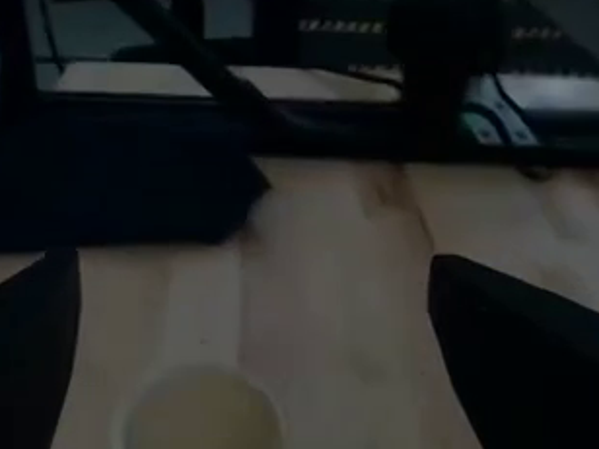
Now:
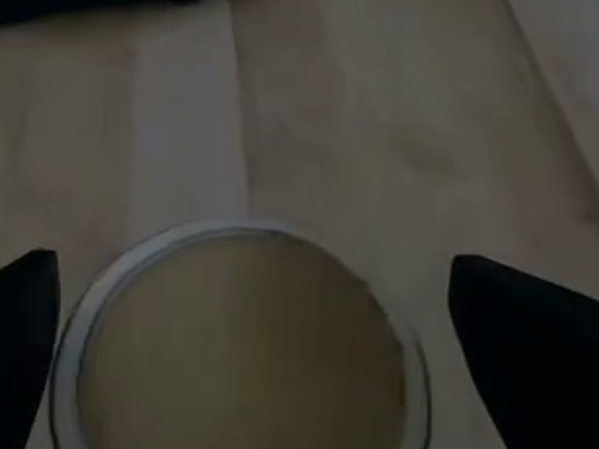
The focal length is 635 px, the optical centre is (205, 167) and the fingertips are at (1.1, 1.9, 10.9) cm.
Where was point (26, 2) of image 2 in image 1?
[99, 233]
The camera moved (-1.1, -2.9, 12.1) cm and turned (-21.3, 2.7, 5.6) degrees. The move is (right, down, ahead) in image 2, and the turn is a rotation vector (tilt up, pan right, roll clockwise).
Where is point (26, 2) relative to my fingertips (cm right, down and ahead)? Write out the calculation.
Same point in image 1: (99, 233)
Lens distortion: small
Without the rotation = (99, 233) rotated by (21.3, -2.7, -5.6) degrees = (60, 5)
Disparity in x = 60 - 26 = 34 px
Pixels from centre = 60 - 205 = -145 px
Depth = (focal length × move right - pixels from centre × move ahead) / disparity = (635 × (-1.1) - (-145) × 12.1) / 34 = (-698.5 - (-1754.5)) / 34 = 1056 / 34 = 31.1 cm
Right of the camera = (x - centre x) × depth / focal length = (26 - 205) × 31.1 / 635 = -8.8 cm
Down from the camera = (y - centre y) × depth / focal length = (2 - 167) × 31.1 / 635 = -8.1 cm
Offset = (right, down, depth) - fingertips = (-8.8, -8.1, 31.1) - (1.1, 1.9, 10.9) = (-9.9, -10.0, 20.2) cm
Between the fingers? no
